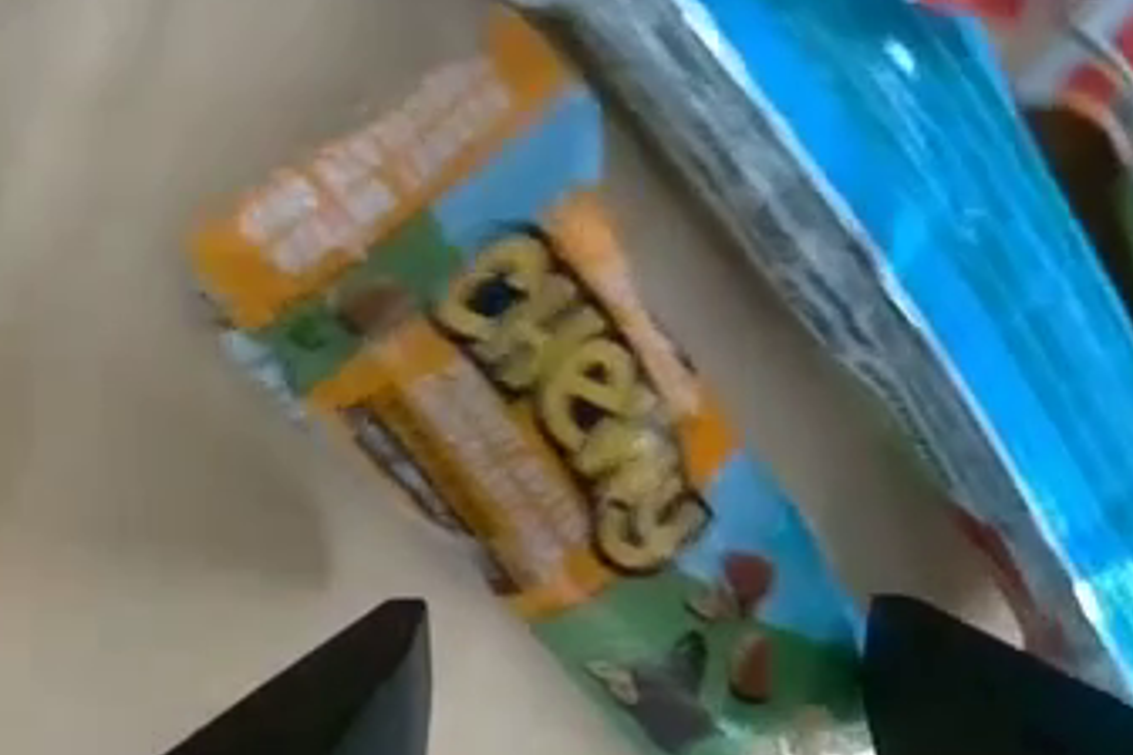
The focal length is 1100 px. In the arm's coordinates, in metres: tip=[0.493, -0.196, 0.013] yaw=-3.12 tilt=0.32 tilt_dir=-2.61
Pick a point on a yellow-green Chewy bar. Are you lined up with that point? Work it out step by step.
Yellow-green Chewy bar: pixel (581, 517)
Where the gripper would land: (647, 636)
Gap right in the picture ~ -0.007 m
Gap up in the picture ~ 0.012 m
Picture right, in the arm's axes = (cos(yaw), sin(yaw)) = (cos(-3.12), sin(-3.12)) = (-1.000, -0.022)
Picture up, in the arm's axes = (-sin(yaw), cos(yaw)) = (0.022, -1.000)
Move = gap right * picture right + gap up * picture up = -0.007 * (-1.000, -0.022) + 0.012 * (0.022, -1.000) = (0.007, -0.012) m
Target = tip + move = (0.493, -0.196) + (0.007, -0.012) = (0.500, -0.208) m
Distance to move = sqrt(0.007**2 + (-0.012)**2) = 0.014 m
Lined up (within 0.02 m)? 0.014 < 0.02, so yes
